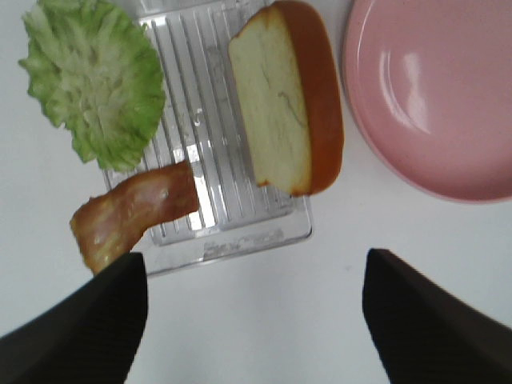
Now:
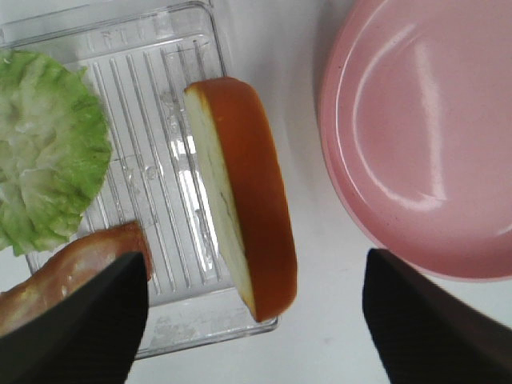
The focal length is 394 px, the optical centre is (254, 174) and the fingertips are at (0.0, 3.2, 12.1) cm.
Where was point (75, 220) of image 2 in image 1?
[138, 154]
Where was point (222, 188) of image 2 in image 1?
[285, 85]
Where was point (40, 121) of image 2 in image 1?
[111, 66]
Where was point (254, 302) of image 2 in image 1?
[310, 171]
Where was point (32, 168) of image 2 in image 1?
[105, 105]
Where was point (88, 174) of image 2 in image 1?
[146, 117]
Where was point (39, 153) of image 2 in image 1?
[111, 93]
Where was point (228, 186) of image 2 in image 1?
[295, 75]
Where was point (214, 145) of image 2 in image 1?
[280, 49]
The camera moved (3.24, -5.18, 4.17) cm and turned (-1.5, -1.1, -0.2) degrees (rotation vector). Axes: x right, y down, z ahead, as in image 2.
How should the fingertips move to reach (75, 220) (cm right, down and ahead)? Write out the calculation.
Same point in image 1: (138, 154)
Lens distortion: small
Corrected for the turn = (138, 154) rotated by (1.5, 1.1, 0.2) degrees = (146, 143)
Parallax in y = 143 − 220 = -77 px
Pixels from centre = 143 − 174 = -31 px
Depth = (focal length × move down − pixels from centre × move ahead) / parallax = (394 × (-5.18) − (-31) × 4.17) / (-77) = (-2040.92 − (-129.27)) / (-77) = -1911.65 / (-77) = 24.8 cm
Right of the camera = (x − centre x) × depth / focal length = (75 − 254) × 24.8 / 394 = -11.3 cm
Down from the camera = (y − centre y) × depth / focal length = (220 − 174) × 24.8 / 394 = 2.9 cm
From the fingertips = (right, down, depth) − fingertips = (-11.3, 2.9, 24.8) − (0.0, 3.2, 12.1) = (-11.3, -0.3, 12.7) cm
Would the fingertips close on that exact spot? no
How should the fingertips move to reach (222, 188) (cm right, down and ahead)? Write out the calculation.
Same point in image 1: (285, 85)
Lens distortion: small
Corrected for the turn = (285, 85) rotated by (1.5, 1.1, 0.2) degrees = (293, 74)
Parallax in y = 74 − 188 = -114 px
Pixels from centre = 74 − 174 = -100 px
Depth = (focal length × move down − pixels from centre × move ahead) / parallax = (394 × (-5.18) − (-100) × 4.17) / (-114) = (-2040.92 − (-417)) / (-114) = -1623.92 / (-114) = 14.2 cm
Right of the camera = (x − centre x) × depth / focal length = (222 − 254) × 14.2 / 394 = -1.2 cm
Down from the camera = (y − centre y) × depth / focal length = (188 − 174) × 14.2 / 394 = 0.5 cm
From the fingertips = (right, down, depth) − fingertips = (-1.2, 0.5, 14.2) − (0.0, 3.2, 12.1) = (-1.2, -2.7, 2.1) cm
Would the fingertips close on that exact spot? no
